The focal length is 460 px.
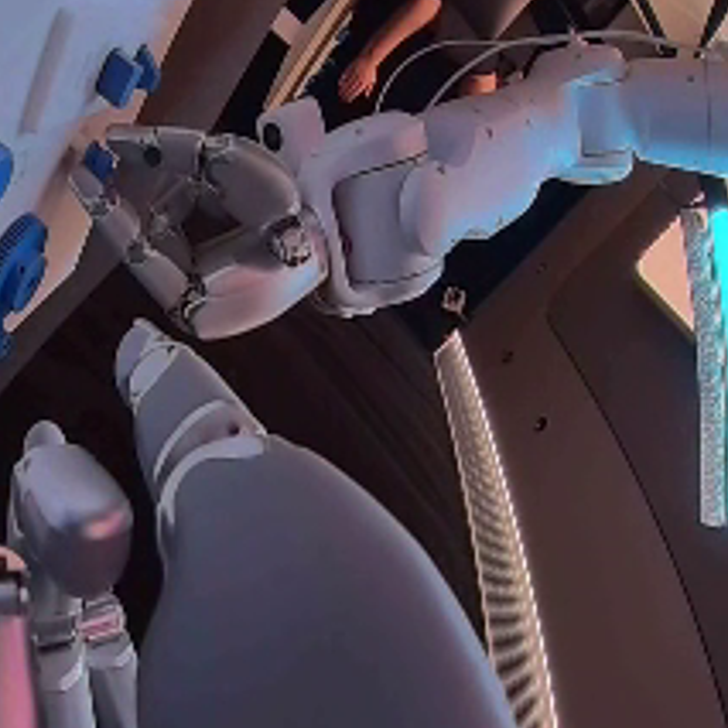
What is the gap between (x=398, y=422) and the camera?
6.403ft

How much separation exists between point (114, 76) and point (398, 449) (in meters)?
1.683

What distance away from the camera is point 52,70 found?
16.3cm

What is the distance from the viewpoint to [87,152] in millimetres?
243

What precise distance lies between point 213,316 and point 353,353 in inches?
66.08

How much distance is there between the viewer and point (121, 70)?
0.696 ft

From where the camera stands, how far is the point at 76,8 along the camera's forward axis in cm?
15.8

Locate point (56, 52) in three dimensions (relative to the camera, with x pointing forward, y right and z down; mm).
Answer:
(160, -118, -119)

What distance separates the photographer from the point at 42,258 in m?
0.233

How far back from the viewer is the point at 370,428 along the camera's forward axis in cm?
173.9

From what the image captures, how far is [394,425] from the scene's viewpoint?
191.7 centimetres

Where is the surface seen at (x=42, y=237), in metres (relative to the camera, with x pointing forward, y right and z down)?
(0.232, -0.184, -0.073)

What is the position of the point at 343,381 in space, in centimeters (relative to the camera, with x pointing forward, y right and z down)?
(176.6, -7.7, 5.1)

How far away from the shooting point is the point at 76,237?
34.3 cm
